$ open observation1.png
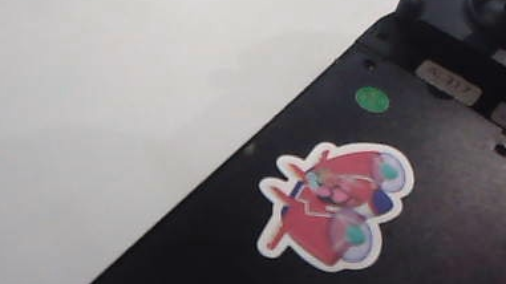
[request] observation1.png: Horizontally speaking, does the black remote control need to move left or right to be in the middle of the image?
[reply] left
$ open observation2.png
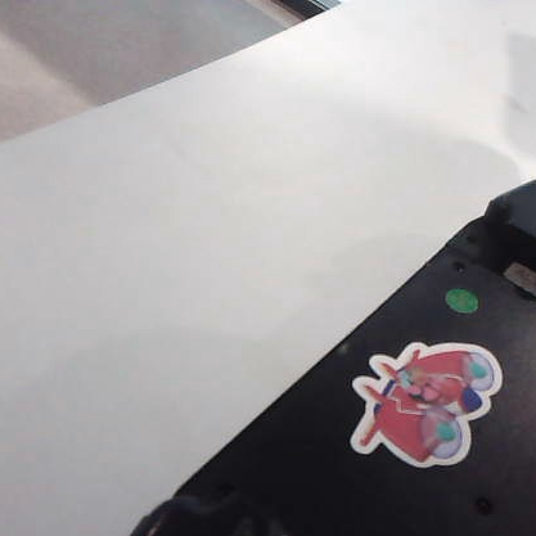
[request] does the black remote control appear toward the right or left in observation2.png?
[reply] right
